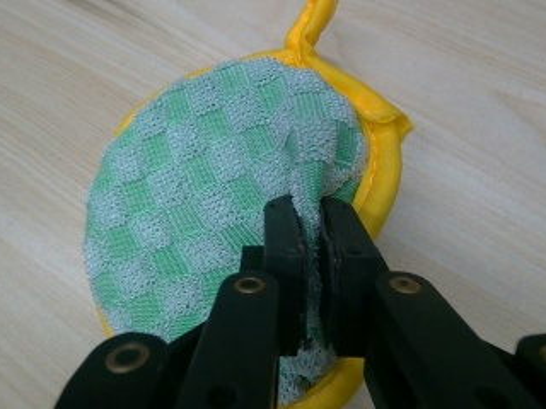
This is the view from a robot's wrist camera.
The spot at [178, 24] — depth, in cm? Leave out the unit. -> 16.6
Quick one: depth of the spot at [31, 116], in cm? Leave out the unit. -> 16.6
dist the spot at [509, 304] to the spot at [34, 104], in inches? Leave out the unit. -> 8.2
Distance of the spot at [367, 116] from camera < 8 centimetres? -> nope
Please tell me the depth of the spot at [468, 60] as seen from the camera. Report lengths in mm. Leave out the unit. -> 146
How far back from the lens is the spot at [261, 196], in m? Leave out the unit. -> 0.111
